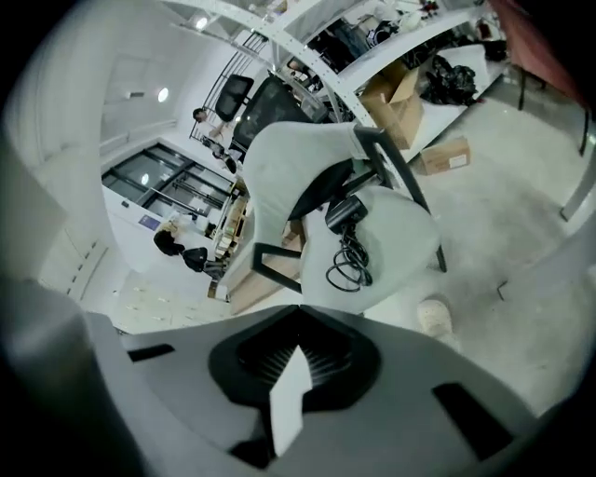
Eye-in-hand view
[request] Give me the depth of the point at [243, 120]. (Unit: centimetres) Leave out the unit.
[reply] 76.5
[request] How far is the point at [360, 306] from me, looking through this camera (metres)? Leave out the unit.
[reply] 0.309
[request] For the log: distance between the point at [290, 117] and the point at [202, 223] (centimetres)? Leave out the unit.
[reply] 312.6
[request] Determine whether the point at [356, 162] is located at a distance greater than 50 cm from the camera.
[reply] yes
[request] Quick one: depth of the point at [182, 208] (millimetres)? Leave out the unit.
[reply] 3246
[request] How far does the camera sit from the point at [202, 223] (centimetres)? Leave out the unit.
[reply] 289.9
